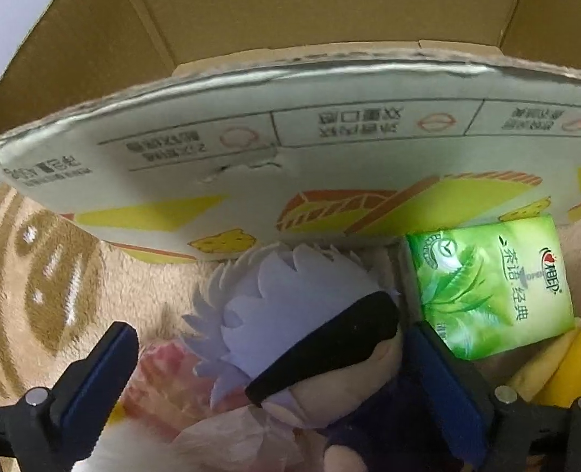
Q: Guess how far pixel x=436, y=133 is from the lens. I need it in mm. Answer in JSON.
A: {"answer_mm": 64}
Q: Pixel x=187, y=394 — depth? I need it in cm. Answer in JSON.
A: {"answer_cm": 11.2}
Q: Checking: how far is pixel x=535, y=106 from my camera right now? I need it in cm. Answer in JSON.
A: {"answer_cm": 5.4}
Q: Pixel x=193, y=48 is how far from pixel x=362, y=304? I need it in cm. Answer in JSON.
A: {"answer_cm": 18.8}
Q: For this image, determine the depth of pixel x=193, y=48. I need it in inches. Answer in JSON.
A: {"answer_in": 7.4}
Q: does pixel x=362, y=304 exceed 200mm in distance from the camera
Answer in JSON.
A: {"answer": false}
